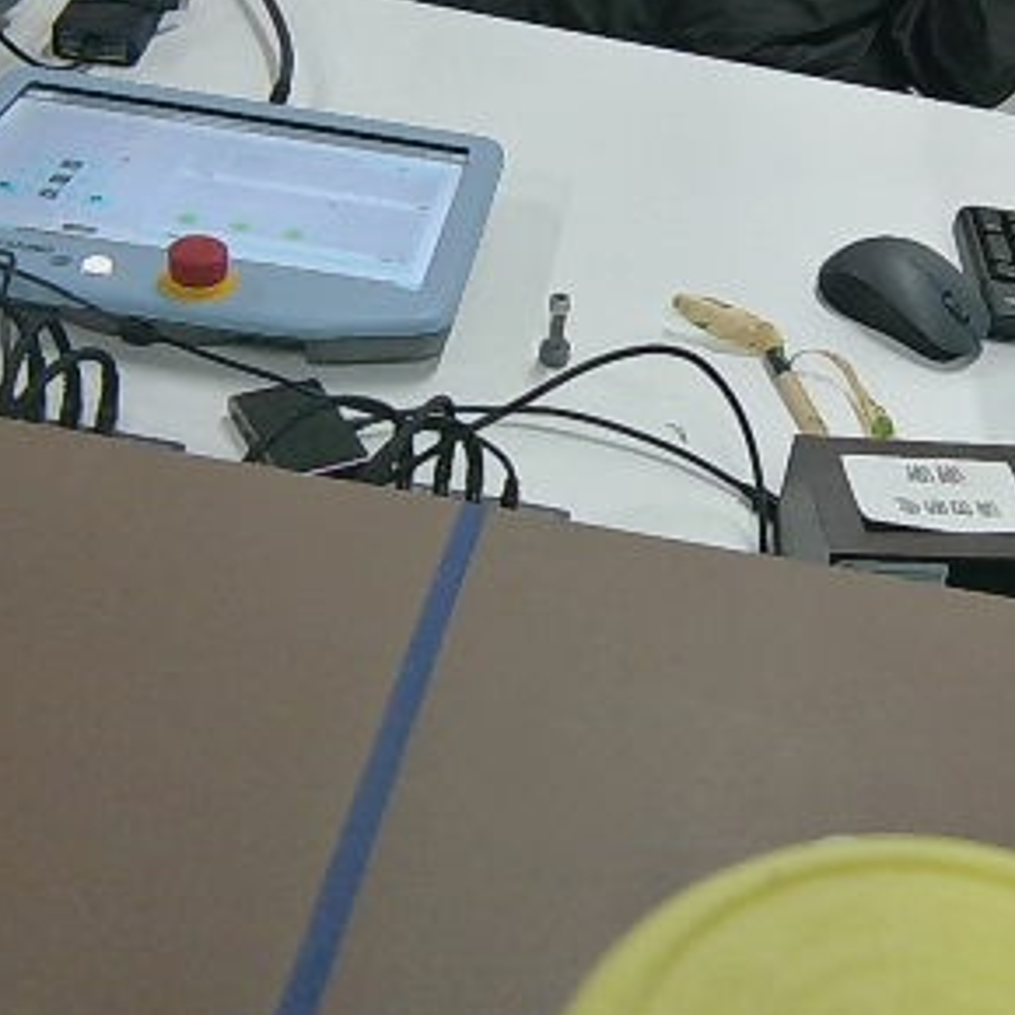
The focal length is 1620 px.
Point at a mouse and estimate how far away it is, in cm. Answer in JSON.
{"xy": [890, 281], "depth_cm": 93.5}
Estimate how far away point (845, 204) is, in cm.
106.7
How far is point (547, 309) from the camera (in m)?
0.896
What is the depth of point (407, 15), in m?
1.200
